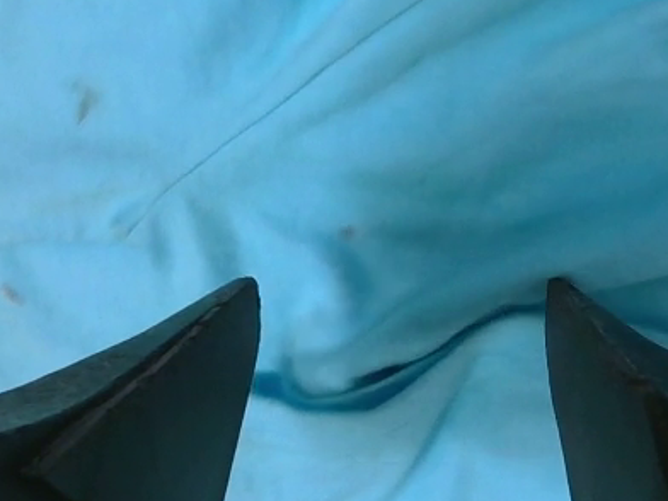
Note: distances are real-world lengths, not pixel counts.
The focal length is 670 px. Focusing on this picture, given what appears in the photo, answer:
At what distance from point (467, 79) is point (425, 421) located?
96 millimetres

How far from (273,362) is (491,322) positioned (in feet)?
0.22

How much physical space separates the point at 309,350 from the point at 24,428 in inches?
4.76

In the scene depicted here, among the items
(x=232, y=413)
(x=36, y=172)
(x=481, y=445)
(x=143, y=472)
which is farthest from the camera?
(x=36, y=172)

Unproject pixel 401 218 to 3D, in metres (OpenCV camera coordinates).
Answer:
(0.017, -0.008, 0.168)

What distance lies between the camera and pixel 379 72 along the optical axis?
0.510 feet

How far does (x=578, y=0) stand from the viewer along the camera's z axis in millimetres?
128

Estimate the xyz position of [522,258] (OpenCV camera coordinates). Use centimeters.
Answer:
(4.5, 0.2, 15.7)

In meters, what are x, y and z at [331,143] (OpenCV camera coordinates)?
(0.000, -0.027, 0.170)

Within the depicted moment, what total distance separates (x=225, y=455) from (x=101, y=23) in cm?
12.1

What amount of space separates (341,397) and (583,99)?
0.11 m

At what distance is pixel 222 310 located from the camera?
0.416ft

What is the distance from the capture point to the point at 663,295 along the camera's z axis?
0.15 meters

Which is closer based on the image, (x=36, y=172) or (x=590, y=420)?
(x=590, y=420)

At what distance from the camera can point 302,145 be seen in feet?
0.57

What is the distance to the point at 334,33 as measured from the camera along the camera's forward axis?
0.16 m

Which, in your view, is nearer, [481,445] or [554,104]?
[554,104]

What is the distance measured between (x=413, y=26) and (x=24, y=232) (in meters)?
0.15

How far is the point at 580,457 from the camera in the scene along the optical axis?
0.11 meters

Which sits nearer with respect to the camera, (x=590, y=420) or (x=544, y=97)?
(x=590, y=420)

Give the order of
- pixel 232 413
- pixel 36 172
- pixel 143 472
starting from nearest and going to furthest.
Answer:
1. pixel 143 472
2. pixel 232 413
3. pixel 36 172

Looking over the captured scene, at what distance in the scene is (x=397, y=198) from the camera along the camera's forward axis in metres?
0.17

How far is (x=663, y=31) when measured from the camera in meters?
0.12
